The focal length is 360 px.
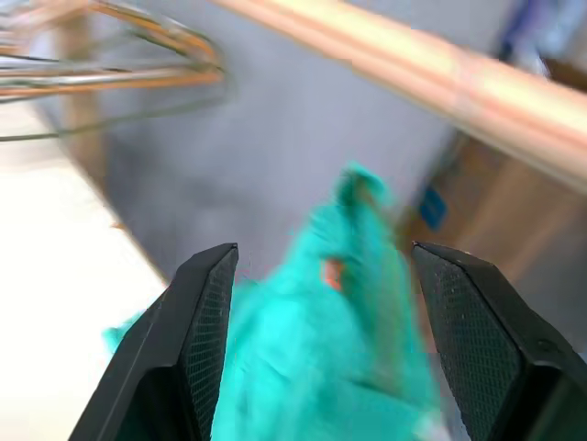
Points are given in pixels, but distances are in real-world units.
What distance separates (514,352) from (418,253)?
4.6cm

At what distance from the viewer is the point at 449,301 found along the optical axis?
0.279 feet

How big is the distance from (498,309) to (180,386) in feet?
0.197

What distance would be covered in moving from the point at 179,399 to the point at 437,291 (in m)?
0.066

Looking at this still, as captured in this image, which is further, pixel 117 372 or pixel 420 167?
pixel 420 167

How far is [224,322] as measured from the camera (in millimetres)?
90

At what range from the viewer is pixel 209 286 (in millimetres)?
77

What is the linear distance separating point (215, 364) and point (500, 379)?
0.186 feet

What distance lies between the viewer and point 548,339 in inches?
2.46

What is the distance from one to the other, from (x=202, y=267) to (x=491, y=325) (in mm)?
60

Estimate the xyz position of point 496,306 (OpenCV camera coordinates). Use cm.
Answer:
(4.0, 1.7, 6.9)

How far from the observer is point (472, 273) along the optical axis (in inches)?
3.08

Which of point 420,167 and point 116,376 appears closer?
point 116,376

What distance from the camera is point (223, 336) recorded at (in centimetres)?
8.8

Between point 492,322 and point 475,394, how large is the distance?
0.057 ft

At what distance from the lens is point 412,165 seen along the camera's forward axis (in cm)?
81.5

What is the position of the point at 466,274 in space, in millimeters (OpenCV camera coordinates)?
(39, 12, 78)

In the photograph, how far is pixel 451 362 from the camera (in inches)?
3.31

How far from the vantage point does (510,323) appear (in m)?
0.065

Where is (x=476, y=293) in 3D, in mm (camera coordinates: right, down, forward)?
(38, 15, 73)

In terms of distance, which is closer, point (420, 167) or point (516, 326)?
point (516, 326)
